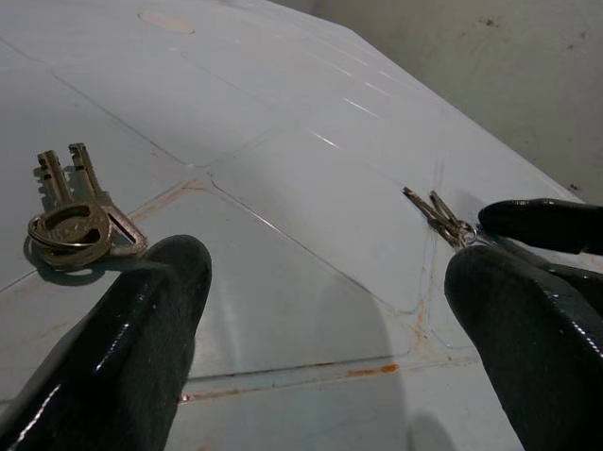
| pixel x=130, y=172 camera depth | 15 cm |
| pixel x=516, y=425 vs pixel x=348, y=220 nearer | pixel x=516, y=425 |
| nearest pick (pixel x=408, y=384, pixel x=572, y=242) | pixel x=408, y=384 |
